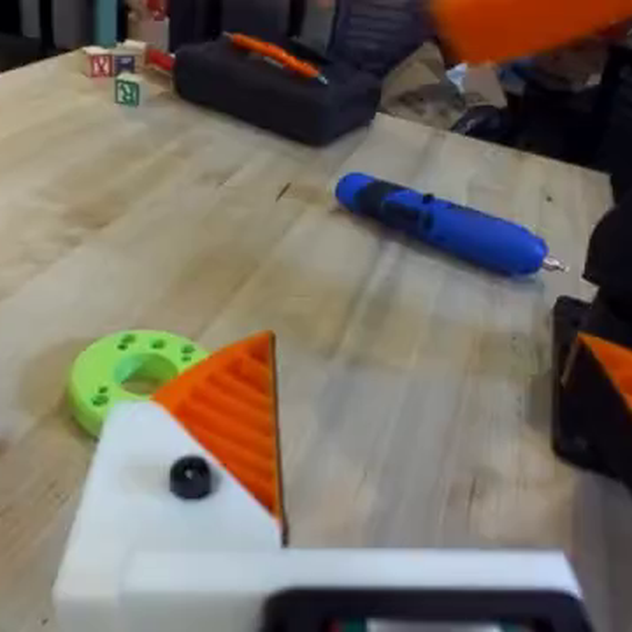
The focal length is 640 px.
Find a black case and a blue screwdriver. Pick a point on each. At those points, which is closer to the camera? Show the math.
Black case: pixel (274, 79), depth: about 76.5 cm
Blue screwdriver: pixel (441, 222), depth: about 59.2 cm
Compare the depths: 59.2 < 76.5
Closer: blue screwdriver
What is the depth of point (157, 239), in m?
0.548
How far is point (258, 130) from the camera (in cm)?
79.4
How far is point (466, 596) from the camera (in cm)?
8.5
